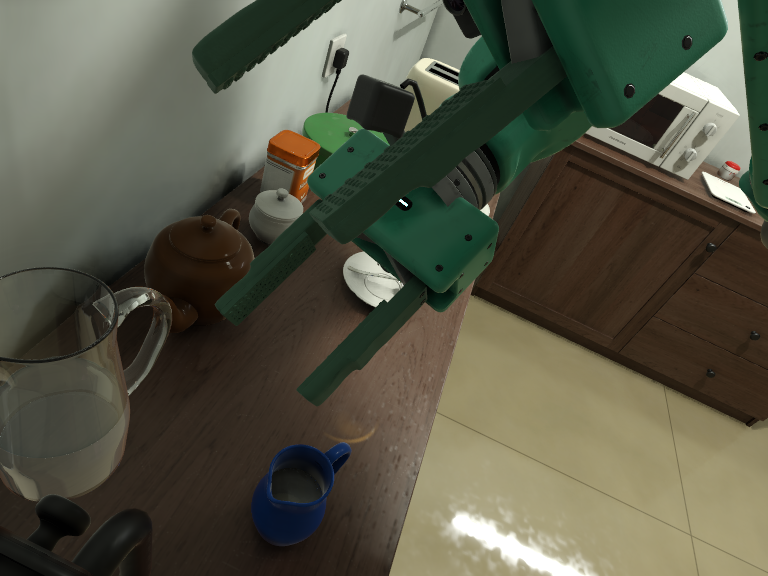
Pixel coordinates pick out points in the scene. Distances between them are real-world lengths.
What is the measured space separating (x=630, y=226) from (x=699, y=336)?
1.915 ft

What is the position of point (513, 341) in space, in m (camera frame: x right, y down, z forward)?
(0.556, 0.230, 2.212)

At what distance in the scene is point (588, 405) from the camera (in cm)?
207.0

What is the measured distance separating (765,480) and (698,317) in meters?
0.719

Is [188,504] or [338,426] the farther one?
[338,426]

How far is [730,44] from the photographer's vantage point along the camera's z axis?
193.3 centimetres

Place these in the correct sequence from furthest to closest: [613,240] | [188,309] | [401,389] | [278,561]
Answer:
1. [613,240]
2. [401,389]
3. [188,309]
4. [278,561]

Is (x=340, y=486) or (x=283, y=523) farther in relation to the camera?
(x=340, y=486)

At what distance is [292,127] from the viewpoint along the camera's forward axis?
1142 millimetres

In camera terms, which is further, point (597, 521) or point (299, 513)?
point (597, 521)

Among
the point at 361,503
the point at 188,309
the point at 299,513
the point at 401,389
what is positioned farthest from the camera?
the point at 401,389

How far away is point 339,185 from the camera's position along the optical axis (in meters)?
0.309

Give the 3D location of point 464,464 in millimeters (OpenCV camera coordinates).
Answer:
(261, 573, 1673)

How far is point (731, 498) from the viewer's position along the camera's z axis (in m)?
1.949

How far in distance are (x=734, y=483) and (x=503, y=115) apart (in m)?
2.426

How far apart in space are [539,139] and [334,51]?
3.109 ft

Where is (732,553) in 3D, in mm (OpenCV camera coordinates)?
(1191, 907, 1760)

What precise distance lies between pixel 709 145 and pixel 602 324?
0.810 metres

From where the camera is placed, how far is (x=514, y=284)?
2242mm

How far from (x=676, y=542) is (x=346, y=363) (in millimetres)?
1925

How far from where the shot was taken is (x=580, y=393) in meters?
2.107

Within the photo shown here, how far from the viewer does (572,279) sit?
7.039 feet

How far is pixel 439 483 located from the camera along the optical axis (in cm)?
159.2
